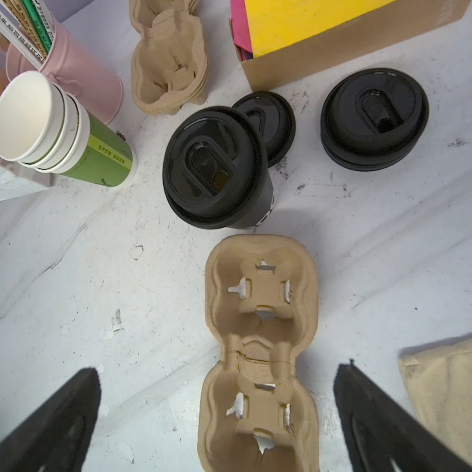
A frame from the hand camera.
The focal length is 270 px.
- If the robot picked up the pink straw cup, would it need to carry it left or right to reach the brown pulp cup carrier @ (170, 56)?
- Right.
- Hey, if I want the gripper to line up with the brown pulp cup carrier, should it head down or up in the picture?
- Up.
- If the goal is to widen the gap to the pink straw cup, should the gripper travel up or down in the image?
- Down.
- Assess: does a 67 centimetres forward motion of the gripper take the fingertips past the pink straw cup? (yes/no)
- Yes.
